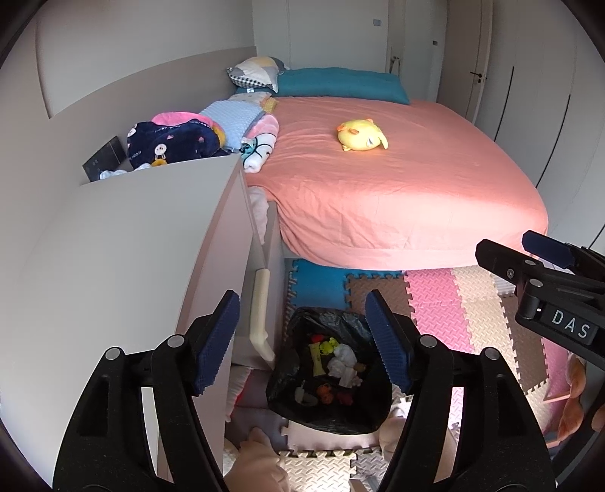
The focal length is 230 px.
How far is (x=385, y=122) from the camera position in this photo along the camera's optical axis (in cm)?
119.3

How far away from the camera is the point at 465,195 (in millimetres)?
751

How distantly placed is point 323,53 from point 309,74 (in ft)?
3.509

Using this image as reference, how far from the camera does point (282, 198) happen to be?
0.781m

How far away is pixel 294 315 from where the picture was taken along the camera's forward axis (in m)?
0.720

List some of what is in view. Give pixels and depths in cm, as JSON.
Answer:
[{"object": "white cabinet", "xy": [144, 242], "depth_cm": 24.2}, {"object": "black bag", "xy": [329, 379], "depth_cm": 74.3}]

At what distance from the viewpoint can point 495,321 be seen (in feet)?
2.694

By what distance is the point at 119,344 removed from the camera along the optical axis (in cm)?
15.6

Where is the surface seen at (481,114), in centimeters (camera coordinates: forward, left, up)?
(168.0, -190.9, 138.0)

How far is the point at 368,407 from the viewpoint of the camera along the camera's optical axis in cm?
57.8

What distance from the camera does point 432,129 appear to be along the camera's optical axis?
1164 mm

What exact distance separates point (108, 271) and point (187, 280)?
127 mm

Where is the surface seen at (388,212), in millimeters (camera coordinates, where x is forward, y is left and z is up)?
(797, -303, 106)

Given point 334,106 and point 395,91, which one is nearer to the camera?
point 334,106

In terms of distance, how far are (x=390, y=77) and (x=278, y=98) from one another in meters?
1.000

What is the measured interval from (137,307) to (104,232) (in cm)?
17.6

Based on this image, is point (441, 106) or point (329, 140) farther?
point (441, 106)

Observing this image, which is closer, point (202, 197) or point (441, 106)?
point (202, 197)
